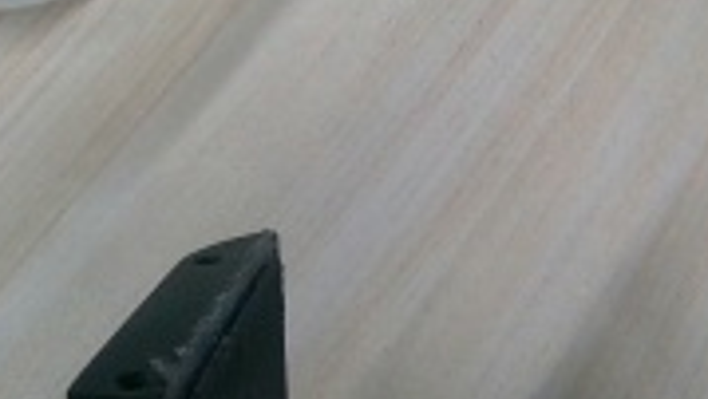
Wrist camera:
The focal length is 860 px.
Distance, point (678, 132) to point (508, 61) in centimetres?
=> 3.2cm
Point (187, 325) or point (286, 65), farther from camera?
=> point (286, 65)
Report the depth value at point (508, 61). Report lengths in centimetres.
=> 15.1cm
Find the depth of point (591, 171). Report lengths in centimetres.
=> 14.2cm
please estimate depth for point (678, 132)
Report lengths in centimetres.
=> 14.4cm
